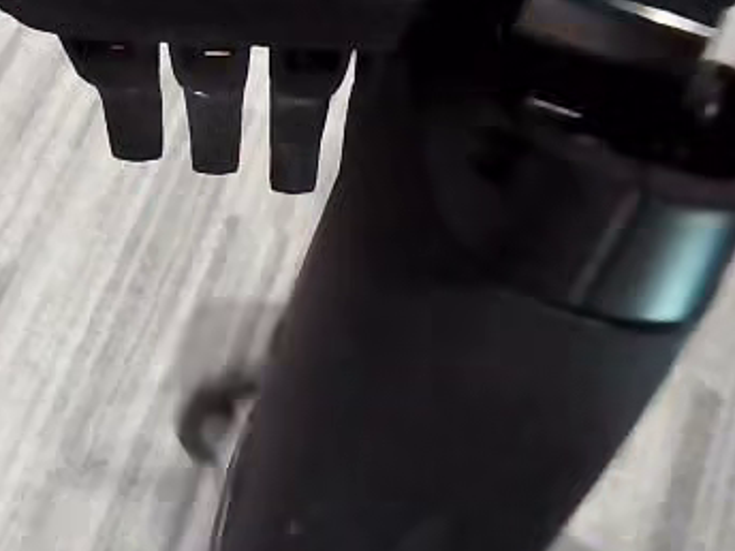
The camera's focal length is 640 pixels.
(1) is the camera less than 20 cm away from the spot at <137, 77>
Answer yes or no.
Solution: yes
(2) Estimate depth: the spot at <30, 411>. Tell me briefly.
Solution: Depth: 55.1 cm.
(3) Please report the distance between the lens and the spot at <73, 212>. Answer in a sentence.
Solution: The camera is 58.8 cm from the spot at <73, 212>.
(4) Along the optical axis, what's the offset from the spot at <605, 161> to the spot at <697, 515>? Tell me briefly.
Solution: Roughly 65.0 cm farther from the camera.
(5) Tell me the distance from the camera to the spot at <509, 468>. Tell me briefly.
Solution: 7.2 cm, roughly.
